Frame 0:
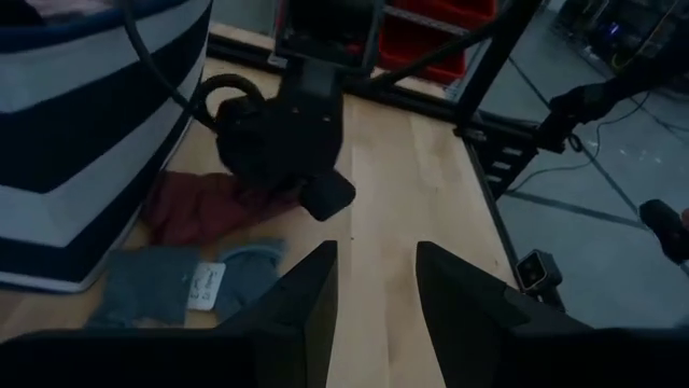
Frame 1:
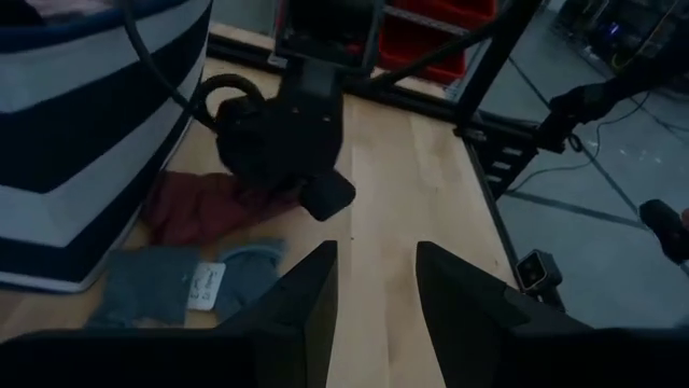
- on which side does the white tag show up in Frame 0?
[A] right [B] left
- [B] left
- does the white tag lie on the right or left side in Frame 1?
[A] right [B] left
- [B] left
